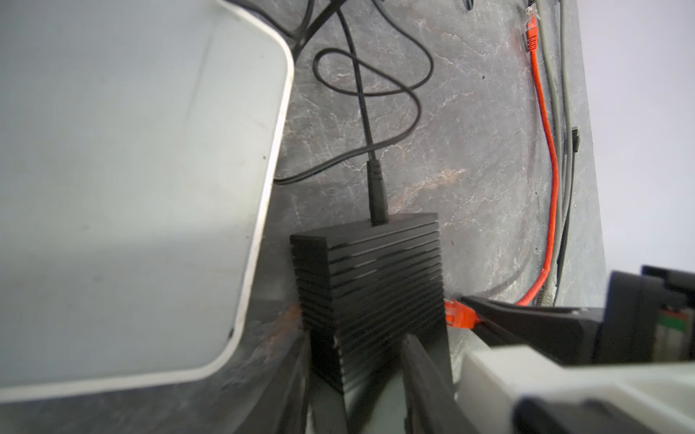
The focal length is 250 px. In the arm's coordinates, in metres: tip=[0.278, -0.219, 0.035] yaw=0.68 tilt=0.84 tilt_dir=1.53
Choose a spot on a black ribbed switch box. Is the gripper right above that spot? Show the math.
Black ribbed switch box: pixel (367, 272)
Where the gripper would land: (349, 354)
Error right in the image ≈ 0.003 m
Error up in the image ≈ 0.029 m
Image right, in the arm's axes = (cos(yaw), sin(yaw)) = (cos(0.68), sin(0.68)) = (0.778, 0.629)
Image up, in the arm's axes = (-sin(yaw), cos(yaw)) = (-0.629, 0.778)
Move = error right · image right + error up · image up = 0.003 · (0.778, 0.629) + 0.029 · (-0.629, 0.778) = (-0.016, 0.024) m
Goal = tip + move = (0.278, -0.219) + (-0.016, 0.024) = (0.262, -0.195) m
Distance to move = √((-0.016)² + 0.024²) = 0.029 m
Lined up (within 0.02 m)? 0.029 ≥ 0.02, so no
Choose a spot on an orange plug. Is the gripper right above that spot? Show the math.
Orange plug: pixel (462, 317)
Where the gripper would land: (349, 354)
Error right in the image ≈ 0.086 m
Error up in the image ≈ -0.002 m
Image right, in the arm's axes = (cos(yaw), sin(yaw)) = (cos(0.68), sin(0.68)) = (0.778, 0.629)
Image up, in the arm's axes = (-sin(yaw), cos(yaw)) = (-0.629, 0.778)
Move = error right · image right + error up · image up = 0.086 · (0.778, 0.629) + (-0.002) · (-0.629, 0.778) = (0.068, 0.053) m
Goal = tip + move = (0.278, -0.219) + (0.068, 0.053) = (0.346, -0.166) m
Distance to move = √(0.068² + 0.053²) = 0.086 m
Lined up (within 0.02 m)? 0.086 ≥ 0.02, so no
